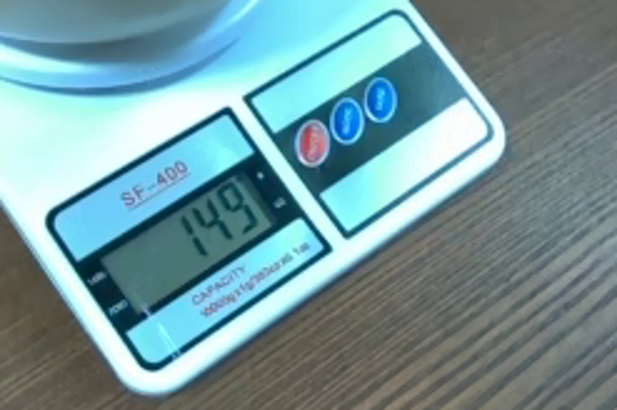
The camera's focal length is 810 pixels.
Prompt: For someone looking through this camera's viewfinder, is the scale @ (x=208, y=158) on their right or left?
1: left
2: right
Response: 1

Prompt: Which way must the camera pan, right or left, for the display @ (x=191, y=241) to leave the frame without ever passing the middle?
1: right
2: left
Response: 1

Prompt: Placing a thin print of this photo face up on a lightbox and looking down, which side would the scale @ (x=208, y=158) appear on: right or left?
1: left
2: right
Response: 1

